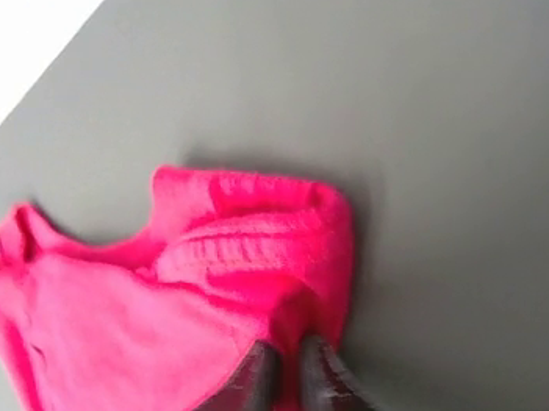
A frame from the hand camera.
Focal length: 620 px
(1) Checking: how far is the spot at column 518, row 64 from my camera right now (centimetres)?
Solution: Approx. 10.6 centimetres.
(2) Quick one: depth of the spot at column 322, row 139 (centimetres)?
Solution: Approx. 14.4 centimetres.
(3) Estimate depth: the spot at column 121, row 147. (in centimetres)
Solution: Approx. 22.2 centimetres.
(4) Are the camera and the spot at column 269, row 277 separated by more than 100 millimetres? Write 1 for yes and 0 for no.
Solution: 1
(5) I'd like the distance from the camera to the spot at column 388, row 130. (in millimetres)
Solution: Approx. 129 millimetres.
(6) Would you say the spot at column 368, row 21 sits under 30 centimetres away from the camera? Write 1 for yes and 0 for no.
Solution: 1
